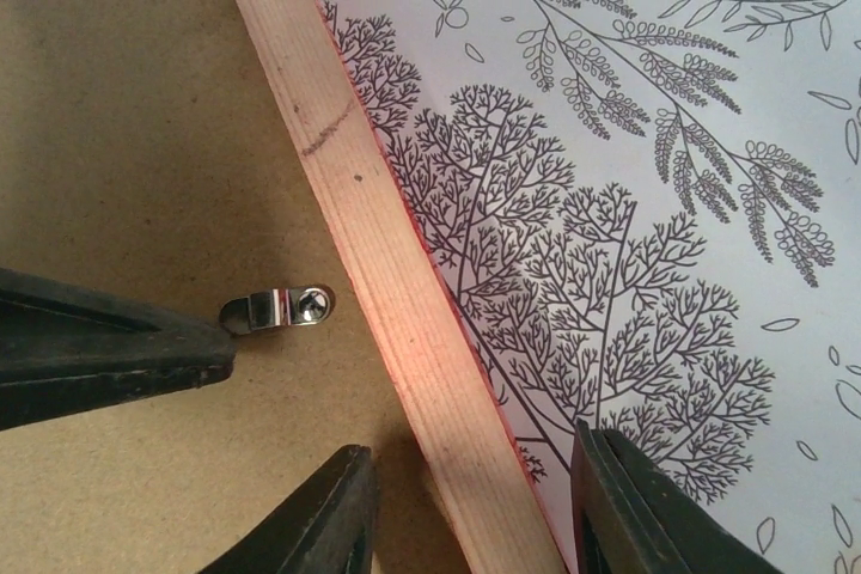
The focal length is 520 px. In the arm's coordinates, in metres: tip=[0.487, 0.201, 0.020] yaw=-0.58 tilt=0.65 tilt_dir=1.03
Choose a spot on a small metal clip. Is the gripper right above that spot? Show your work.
Small metal clip: pixel (299, 305)
Spot straight below the gripper: (471, 474)
Offset right in the picture ≈ -0.035 m
Offset up in the picture ≈ 0.032 m
Picture right, in the arm's axes = (cos(yaw), sin(yaw)) = (cos(-0.58), sin(-0.58)) = (0.836, -0.548)
Picture up, in the arm's axes = (-sin(yaw), cos(yaw)) = (0.548, 0.836)
Move = offset right * picture right + offset up * picture up = -0.035 * (0.836, -0.548) + 0.032 * (0.548, 0.836) = (-0.012, 0.046) m
Goal = tip + move = (0.487, 0.201) + (-0.012, 0.046) = (0.475, 0.247) m
Distance to move = sqrt((-0.012)^2 + 0.046^2) = 0.048 m
Lined up (within 0.02 m)? 0.048 >= 0.02, so no
